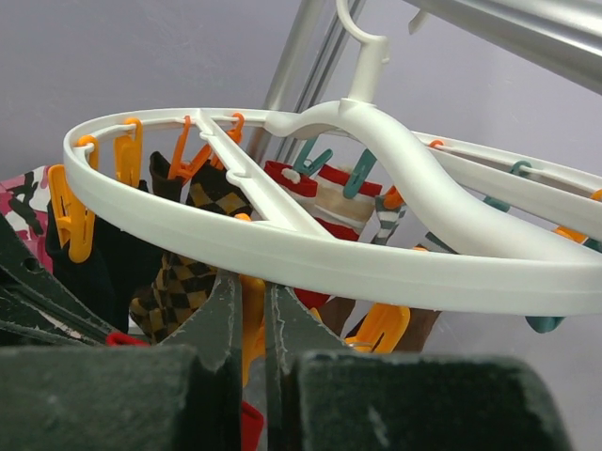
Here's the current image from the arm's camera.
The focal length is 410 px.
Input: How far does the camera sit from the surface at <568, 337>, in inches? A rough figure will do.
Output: 16 in.
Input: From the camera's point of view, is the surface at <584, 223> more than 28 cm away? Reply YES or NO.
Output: NO.
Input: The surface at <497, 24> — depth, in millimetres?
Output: 159 mm.
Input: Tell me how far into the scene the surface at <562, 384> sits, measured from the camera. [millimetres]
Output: 402 mm.
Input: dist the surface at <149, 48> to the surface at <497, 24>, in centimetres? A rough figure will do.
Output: 63 cm.
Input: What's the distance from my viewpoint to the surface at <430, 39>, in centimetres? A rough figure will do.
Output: 58 cm.
